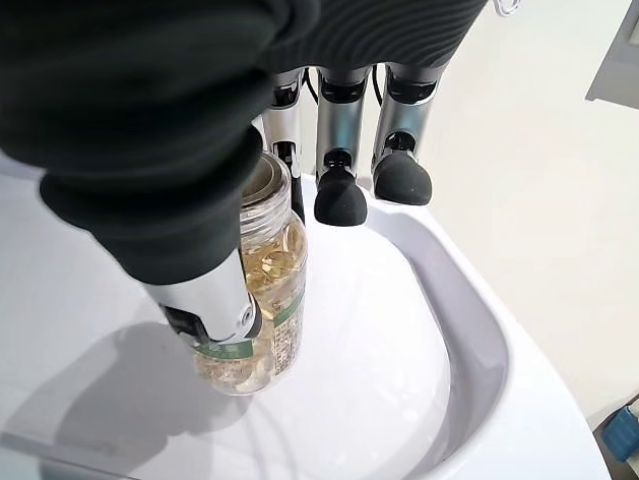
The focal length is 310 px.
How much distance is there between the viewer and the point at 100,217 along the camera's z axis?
1.75 inches

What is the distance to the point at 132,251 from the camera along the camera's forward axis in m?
0.05

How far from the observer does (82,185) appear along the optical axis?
4.4 cm

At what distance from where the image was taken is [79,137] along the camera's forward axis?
3.7 centimetres

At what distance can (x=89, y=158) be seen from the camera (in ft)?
0.12

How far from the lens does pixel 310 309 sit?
267mm

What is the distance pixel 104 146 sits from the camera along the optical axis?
3.7 cm
